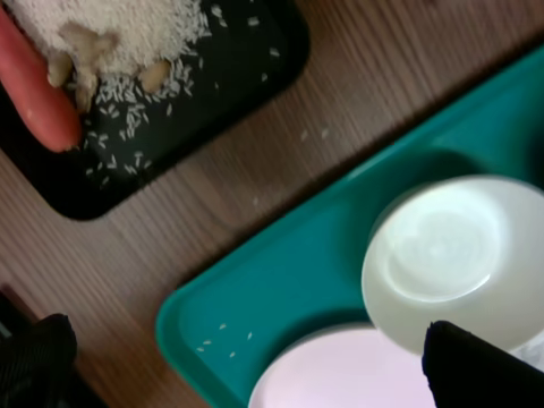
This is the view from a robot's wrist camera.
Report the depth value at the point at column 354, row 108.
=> 243 millimeters
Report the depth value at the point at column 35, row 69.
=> 213 millimeters
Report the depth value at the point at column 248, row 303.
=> 287 millimeters
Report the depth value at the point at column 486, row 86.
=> 223 millimeters
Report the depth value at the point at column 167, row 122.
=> 244 millimeters
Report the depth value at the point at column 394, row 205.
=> 232 millimeters
